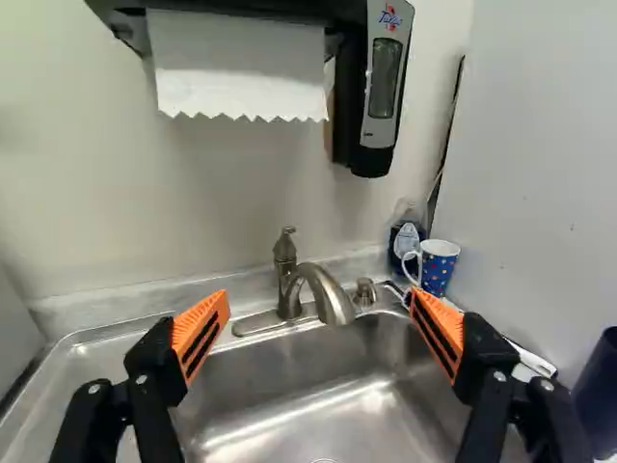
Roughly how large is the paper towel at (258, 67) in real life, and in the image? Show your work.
True size ≈ 20.1 cm
Endpoints: (154, 62), (323, 71)
Size in pixels = √((323 − 154)² + (71 − 62)²) = 169 px
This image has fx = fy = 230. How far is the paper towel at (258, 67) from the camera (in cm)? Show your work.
Depth = focal length × true size / size in pixels = 230 × 20.1 / 169 = 27.4 cm
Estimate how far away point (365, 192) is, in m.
0.606
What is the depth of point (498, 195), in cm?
45.6
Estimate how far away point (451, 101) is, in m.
0.574
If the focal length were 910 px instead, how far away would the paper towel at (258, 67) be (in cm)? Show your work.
Depth = focal length × true size / size in pixels = 910 × 20.1 / 169 = 108.2 cm
